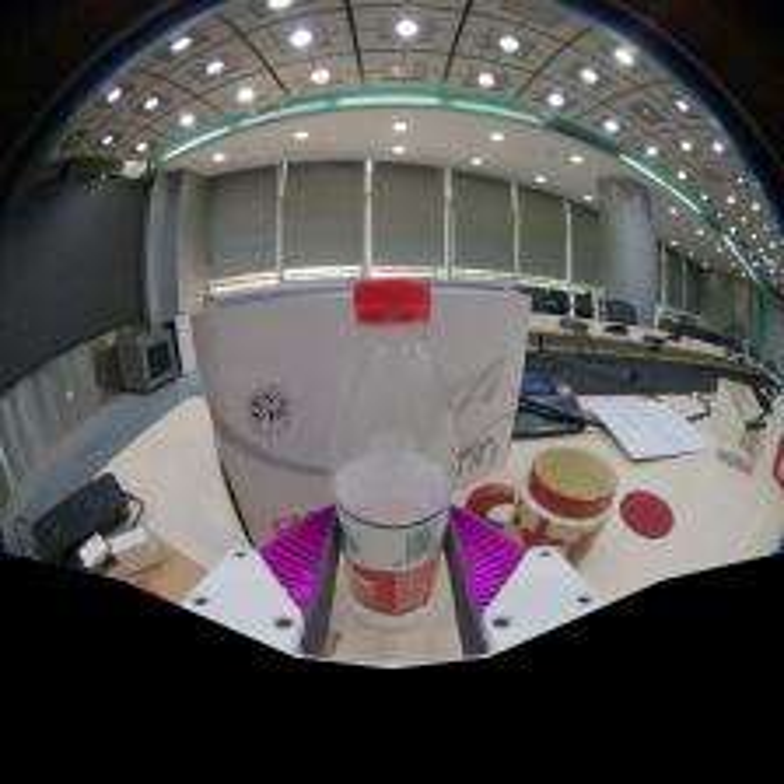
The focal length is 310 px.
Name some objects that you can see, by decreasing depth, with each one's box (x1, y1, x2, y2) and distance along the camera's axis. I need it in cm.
1. black office chair: [574, 290, 595, 318]; 515.8 cm
2. black office chair: [550, 290, 570, 315]; 511.0 cm
3. black office chair: [514, 284, 550, 315]; 474.9 cm
4. black office chair: [606, 298, 637, 326]; 277.2 cm
5. gray speaker: [116, 332, 178, 392]; 247.9 cm
6. red and beige mug: [466, 448, 620, 567]; 18.2 cm
7. white box: [192, 280, 528, 546]; 16.9 cm

